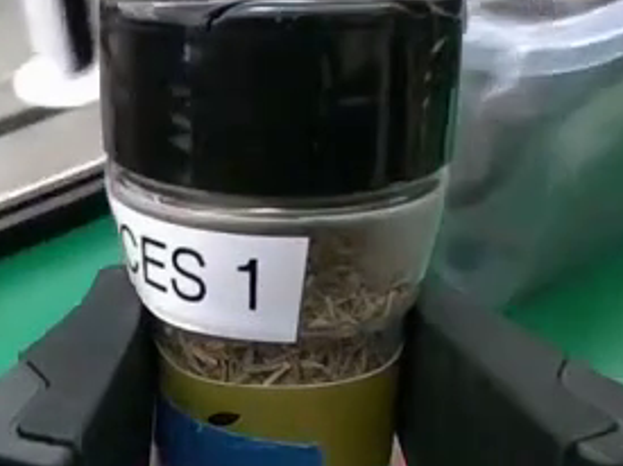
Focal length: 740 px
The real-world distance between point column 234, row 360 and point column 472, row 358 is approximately twenty-five millimetres.
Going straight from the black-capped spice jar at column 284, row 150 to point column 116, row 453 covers thirty-three millimetres.
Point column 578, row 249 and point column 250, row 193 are two hundred eighty millimetres apart.
